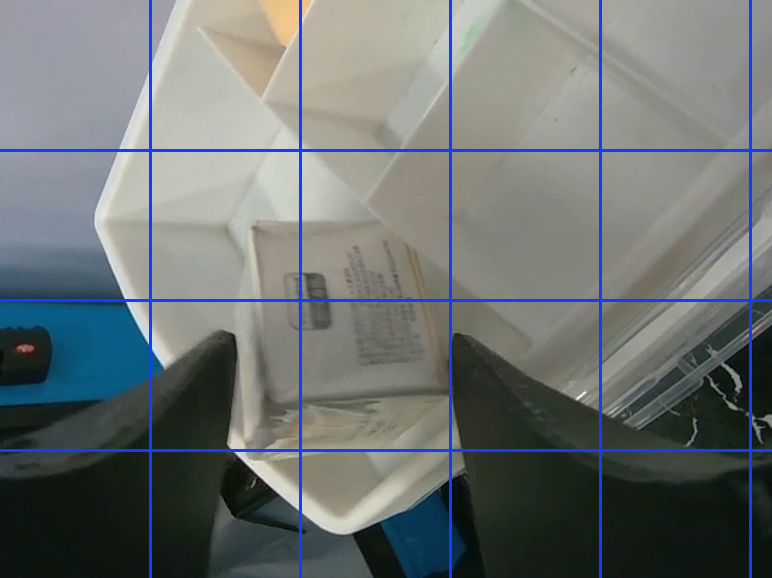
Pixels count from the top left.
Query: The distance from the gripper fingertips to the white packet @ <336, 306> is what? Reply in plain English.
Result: Around 14 millimetres to the white packet @ <336, 306>.
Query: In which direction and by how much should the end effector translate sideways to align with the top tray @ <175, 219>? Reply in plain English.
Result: Just about 77 millimetres to the left.
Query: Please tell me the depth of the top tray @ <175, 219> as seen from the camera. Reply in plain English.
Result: The camera is 251 millimetres from the top tray @ <175, 219>.
